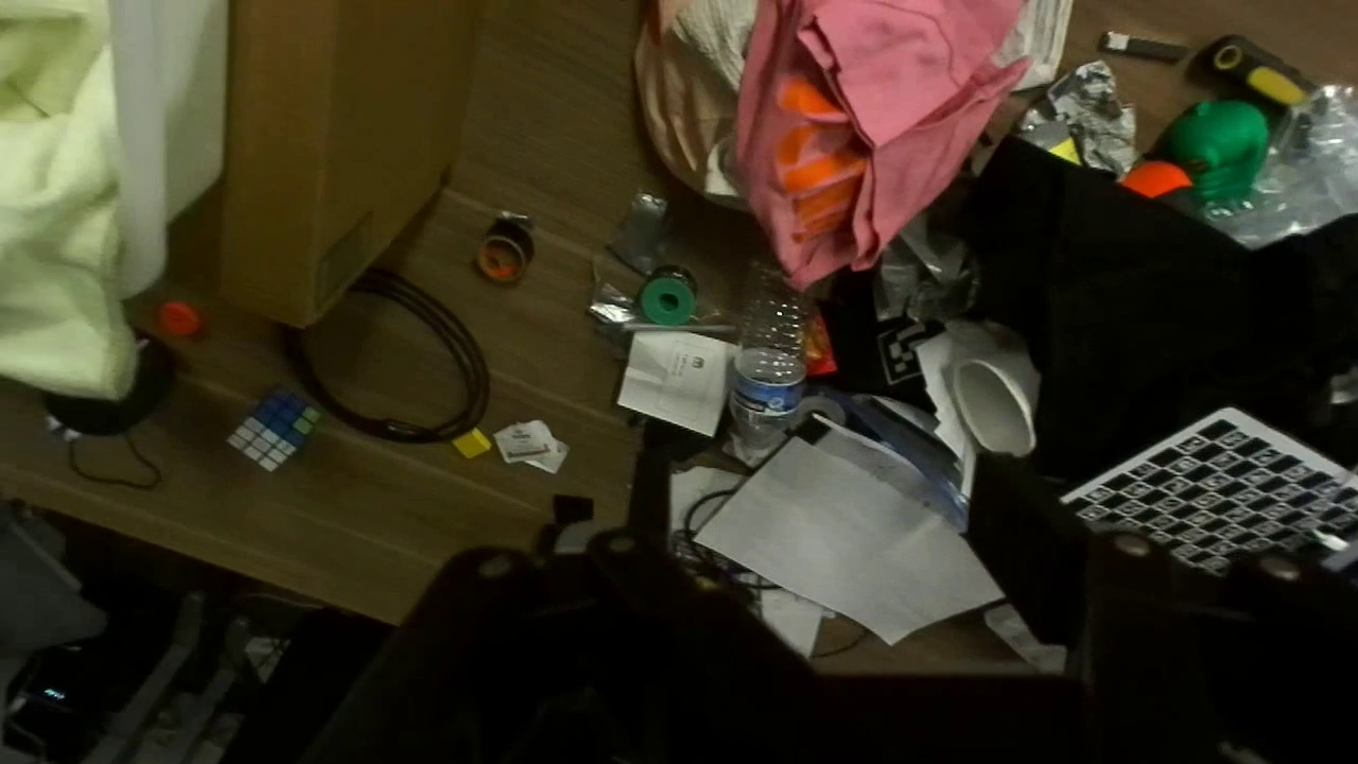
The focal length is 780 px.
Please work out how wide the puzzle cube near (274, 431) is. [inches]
3.2 inches
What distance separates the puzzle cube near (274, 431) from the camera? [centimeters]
81.8 centimeters
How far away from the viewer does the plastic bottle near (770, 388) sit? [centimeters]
70.0 centimeters
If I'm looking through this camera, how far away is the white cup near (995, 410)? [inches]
25.6 inches
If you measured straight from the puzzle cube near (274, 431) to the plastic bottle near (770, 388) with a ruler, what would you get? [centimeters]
52.4 centimeters
